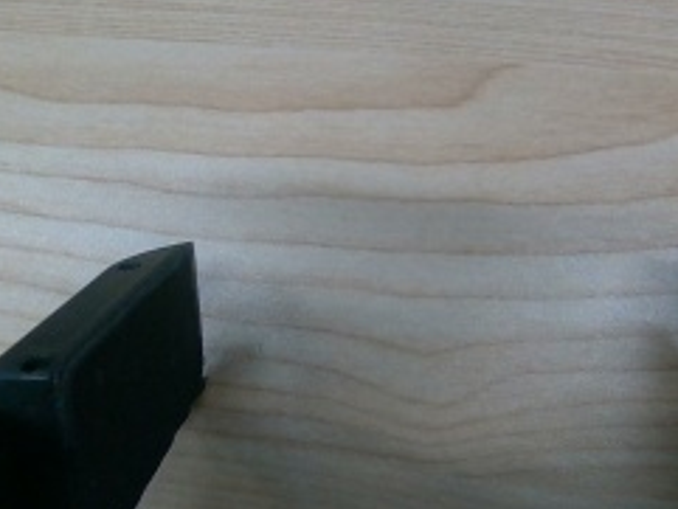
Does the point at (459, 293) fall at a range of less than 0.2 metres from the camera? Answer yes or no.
yes
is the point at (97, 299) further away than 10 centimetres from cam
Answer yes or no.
no
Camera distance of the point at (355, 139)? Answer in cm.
12.5
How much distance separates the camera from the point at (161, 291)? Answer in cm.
8.0
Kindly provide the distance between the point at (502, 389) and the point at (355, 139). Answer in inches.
2.3
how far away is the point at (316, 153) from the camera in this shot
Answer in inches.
4.9
